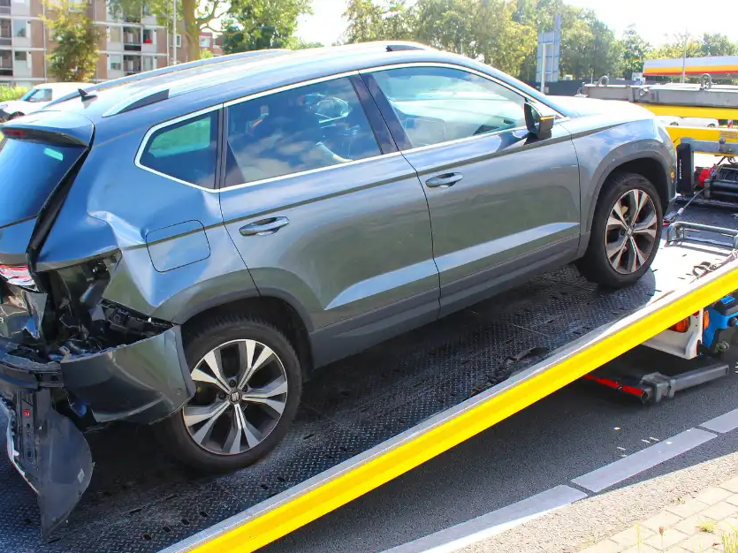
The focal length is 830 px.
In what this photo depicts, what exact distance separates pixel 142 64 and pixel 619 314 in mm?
78097

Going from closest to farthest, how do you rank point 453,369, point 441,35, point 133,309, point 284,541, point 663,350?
point 133,309
point 284,541
point 453,369
point 663,350
point 441,35

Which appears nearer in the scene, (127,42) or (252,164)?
(252,164)

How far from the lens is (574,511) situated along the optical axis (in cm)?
413

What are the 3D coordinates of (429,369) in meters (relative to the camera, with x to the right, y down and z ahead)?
(0.33, 0.51, 4.58)

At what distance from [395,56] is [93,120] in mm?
1648

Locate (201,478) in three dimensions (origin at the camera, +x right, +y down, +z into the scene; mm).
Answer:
(-736, 890, 3640)

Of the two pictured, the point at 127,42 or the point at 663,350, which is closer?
the point at 663,350

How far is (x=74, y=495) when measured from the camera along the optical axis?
3.19 meters

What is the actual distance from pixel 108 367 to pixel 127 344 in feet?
0.37

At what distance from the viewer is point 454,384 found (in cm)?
435

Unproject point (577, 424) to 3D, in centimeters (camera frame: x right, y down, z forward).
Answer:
(128, 91, 516)

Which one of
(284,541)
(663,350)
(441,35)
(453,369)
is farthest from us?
(441,35)

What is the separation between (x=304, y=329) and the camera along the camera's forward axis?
381 cm

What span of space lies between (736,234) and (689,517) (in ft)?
9.22

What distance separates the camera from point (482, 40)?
5930cm

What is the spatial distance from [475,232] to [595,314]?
1095mm

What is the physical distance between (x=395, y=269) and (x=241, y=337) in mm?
890

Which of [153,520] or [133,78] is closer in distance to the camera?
[153,520]

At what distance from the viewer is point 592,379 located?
18.4ft

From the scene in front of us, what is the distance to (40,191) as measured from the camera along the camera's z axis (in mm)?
3300

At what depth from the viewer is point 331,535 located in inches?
152

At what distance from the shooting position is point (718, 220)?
22.4 feet
